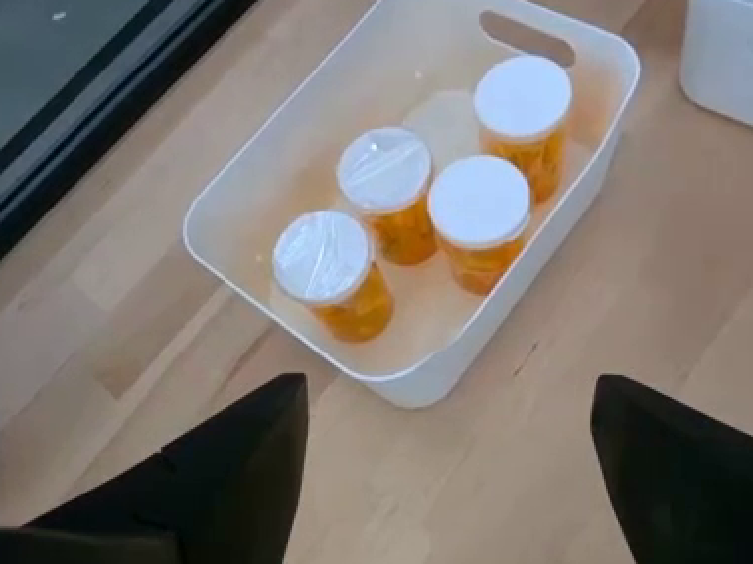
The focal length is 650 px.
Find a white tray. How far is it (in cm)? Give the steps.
Pixel: (398, 74)
Endpoints: (293, 334), (540, 8)
Span in pixels = √((540 − 293)² + (334 − 8)²) = 409 px
Real span ≈ 21.2 cm
Depth = focal length × real span ÷ span in pixels = 650 × 21.2 ÷ 409 = 33.7 cm
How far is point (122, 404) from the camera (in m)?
0.367
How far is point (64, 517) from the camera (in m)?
0.062
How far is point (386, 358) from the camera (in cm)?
34.3
